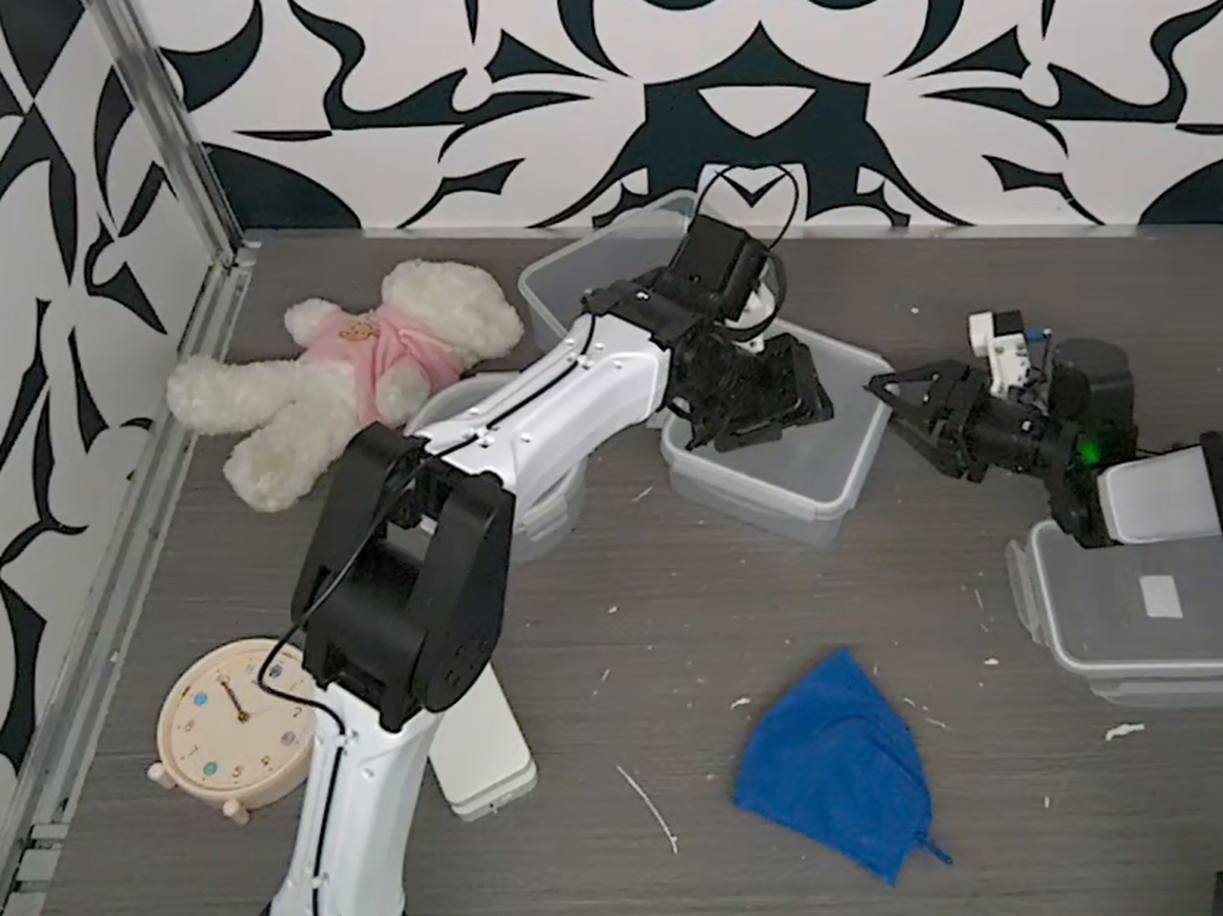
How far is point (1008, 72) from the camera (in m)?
1.127
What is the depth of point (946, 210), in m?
1.257
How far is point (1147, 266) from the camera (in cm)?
124.1
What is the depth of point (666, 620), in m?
0.942
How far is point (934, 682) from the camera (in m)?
0.904
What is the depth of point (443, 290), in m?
1.048
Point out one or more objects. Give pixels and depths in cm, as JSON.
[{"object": "blue cleaning cloth", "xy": [829, 761], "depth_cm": 83.2}]
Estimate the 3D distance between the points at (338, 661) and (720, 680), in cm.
40.7
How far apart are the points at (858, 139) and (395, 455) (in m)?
0.749
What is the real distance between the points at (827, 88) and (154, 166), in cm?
69.5
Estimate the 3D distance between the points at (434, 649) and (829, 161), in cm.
80.4
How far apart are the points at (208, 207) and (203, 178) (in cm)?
3.7
